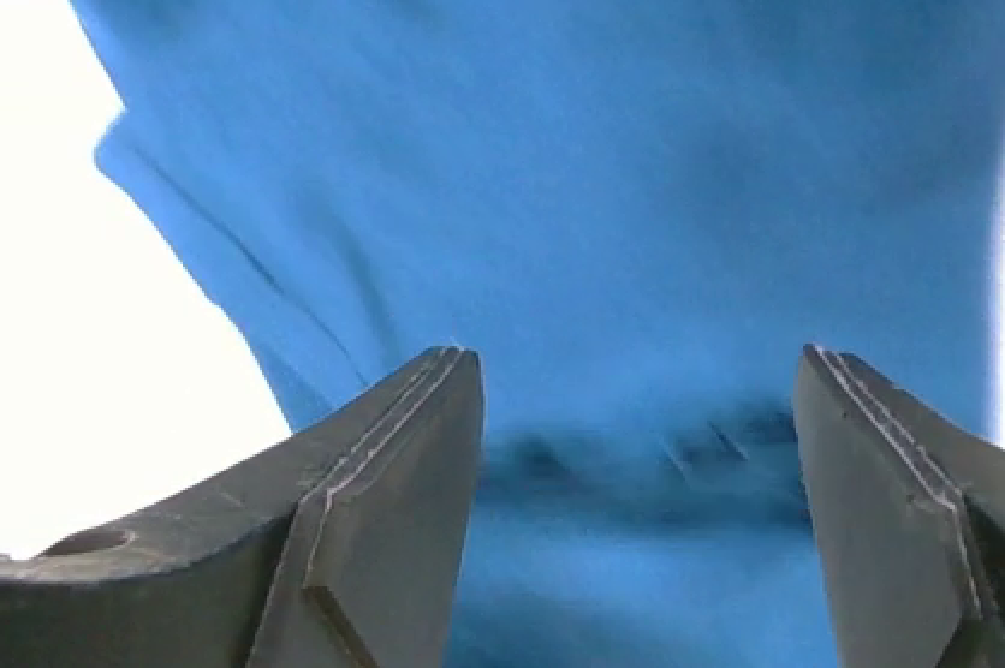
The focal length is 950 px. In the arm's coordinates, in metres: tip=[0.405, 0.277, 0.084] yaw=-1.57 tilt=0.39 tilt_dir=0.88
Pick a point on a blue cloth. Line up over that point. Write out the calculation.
Blue cloth: at (551, 18)
Spot straight below the gripper: (721, 146)
Error right in the picture ≈ -0.037 m
Error up in the picture ≈ 0.025 m
Picture right, in the arm's axes = (cos(yaw), sin(yaw)) = (cos(-1.57), sin(-1.57)) = (0.001, -1.000)
Picture up, in the arm's axes = (-sin(yaw), cos(yaw)) = (1.000, 0.001)
Move = error right × picture right + error up × picture up = -0.037 × (0.001, -1.000) + 0.025 × (1.000, 0.001) = (0.025, 0.037) m
New position = tip + move = (0.405, 0.277) + (0.025, 0.037) = (0.430, 0.314) m
Length of the move = √(0.025² + 0.037²) = 0.045 m
Lined up before the move (within 0.02 m)? 0.045 ≥ 0.02, so no
